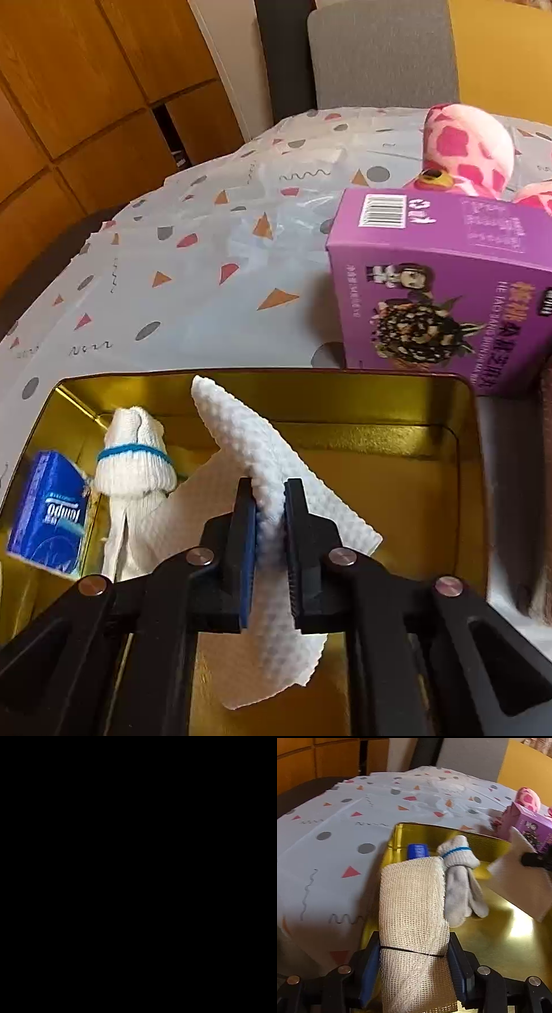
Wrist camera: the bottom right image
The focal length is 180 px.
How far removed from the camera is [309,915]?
0.189m

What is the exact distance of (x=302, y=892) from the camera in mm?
210

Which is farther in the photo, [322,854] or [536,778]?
[536,778]

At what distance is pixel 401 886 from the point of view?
0.395 ft

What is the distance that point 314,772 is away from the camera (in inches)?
27.47

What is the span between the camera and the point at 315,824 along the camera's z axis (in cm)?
34.0

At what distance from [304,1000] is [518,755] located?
1.186 meters

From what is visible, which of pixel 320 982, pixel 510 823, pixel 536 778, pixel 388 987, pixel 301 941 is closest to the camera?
pixel 320 982

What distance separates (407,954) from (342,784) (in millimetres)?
628

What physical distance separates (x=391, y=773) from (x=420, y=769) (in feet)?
0.819

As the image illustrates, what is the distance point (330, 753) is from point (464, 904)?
3.409 feet

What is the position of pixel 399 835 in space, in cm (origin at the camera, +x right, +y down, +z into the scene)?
(-2.3, -6.2, 26.8)

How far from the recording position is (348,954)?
16.5cm

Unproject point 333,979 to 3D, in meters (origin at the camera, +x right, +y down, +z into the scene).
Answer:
(-0.037, 0.046, 0.062)

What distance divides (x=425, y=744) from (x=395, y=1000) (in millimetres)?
1286

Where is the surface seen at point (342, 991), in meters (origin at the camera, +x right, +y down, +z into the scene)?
(-0.030, 0.047, 0.057)

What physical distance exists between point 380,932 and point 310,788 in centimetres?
67.3

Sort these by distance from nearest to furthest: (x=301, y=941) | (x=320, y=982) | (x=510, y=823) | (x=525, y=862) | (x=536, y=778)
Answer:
(x=320, y=982), (x=301, y=941), (x=525, y=862), (x=510, y=823), (x=536, y=778)

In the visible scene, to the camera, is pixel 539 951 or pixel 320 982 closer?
pixel 320 982

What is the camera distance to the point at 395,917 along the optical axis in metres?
0.109

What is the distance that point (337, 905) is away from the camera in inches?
8.08

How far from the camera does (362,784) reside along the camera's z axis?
52.5cm
